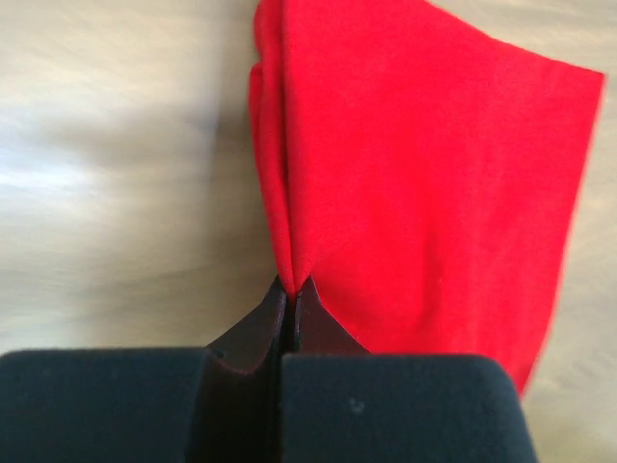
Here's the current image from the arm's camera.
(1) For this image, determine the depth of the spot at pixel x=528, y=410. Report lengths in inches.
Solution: ~11.2 inches
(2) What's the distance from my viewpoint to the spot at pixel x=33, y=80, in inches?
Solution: ~5.2 inches
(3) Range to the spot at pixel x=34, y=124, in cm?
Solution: ~13.5 centimeters
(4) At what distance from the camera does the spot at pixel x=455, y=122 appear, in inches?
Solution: ~7.6 inches
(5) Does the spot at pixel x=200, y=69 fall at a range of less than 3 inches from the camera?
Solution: no
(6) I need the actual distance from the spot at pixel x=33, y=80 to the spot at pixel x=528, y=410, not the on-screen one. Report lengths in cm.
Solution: ~35.8 centimeters
